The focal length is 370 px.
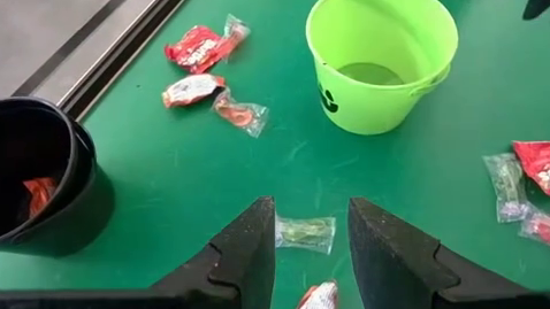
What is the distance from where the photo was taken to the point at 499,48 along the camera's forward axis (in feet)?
1.59

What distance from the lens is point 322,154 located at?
43.5cm

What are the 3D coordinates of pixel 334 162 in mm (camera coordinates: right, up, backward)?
(68, -9, -429)

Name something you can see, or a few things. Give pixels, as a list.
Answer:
- clear sweet [304,233]

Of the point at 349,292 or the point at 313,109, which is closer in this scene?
the point at 349,292

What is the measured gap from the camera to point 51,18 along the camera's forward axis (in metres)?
1.79

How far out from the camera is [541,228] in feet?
1.22

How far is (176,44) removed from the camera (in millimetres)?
529

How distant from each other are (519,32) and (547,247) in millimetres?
293

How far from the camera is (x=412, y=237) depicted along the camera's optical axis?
7.9 centimetres

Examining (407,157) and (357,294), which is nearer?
(357,294)

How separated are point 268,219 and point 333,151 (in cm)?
35.3

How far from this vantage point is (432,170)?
16.35 inches

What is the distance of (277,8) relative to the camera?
54.6 centimetres

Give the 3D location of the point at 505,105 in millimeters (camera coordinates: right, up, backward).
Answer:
(280, 60, -445)

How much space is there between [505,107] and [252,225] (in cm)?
46.3

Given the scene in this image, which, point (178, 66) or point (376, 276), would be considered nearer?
point (376, 276)
